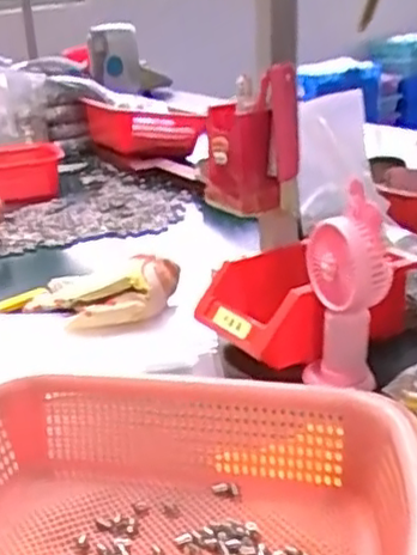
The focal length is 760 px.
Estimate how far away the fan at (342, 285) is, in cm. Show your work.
Opposite edges: (353, 179), (347, 387)
Real size ≈ 17.4 cm
Size in the image = √((353 - 347)² + (387 - 179)²) = 208 px
Depth = focal length × real size / size in the image = 760 × 17.4 / 208 = 63.6 cm
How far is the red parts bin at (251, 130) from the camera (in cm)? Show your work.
Opposite edges: (270, 67), (270, 211)
Real size ≈ 14.1 cm
Size in the image = 211 - 67 = 144 px
Depth = focal length × real size / size in the image = 760 × 14.1 / 144 = 74.4 cm
